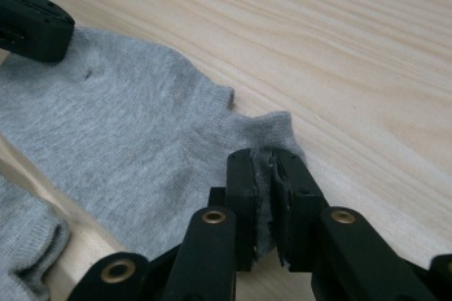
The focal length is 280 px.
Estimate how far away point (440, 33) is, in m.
0.145
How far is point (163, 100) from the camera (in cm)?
12.0
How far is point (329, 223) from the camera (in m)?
0.065
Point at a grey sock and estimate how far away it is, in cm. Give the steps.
Position in the image: (115, 116)
Endpoints: (74, 199), (191, 63)
Size in the image = sqrt((191 - 74)^2 + (199 - 63)^2) = 179 px
Real size ≈ 7.2 cm
Distance = focal length * real size / size in the image = 280 * 7.2 / 179 = 11.3 cm
